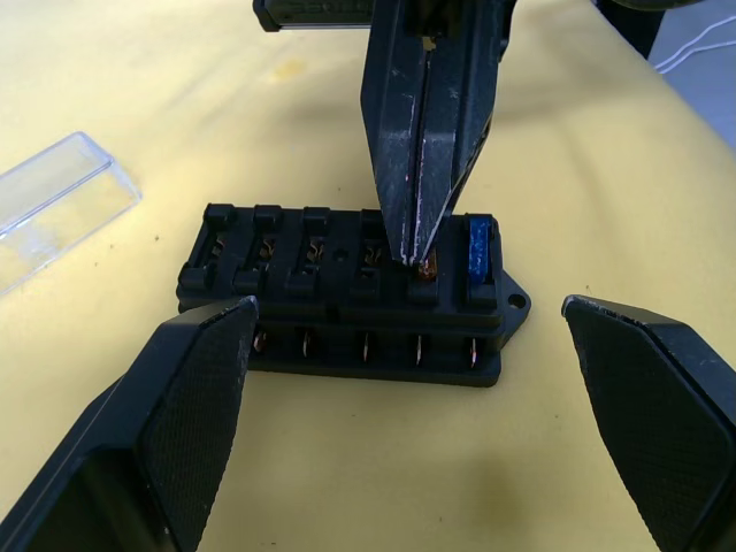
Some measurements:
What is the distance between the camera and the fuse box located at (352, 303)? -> 0.120 m
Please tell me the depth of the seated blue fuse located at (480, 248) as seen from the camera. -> 0.122 m
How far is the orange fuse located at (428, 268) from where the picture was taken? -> 0.118 m
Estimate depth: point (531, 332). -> 0.135 m
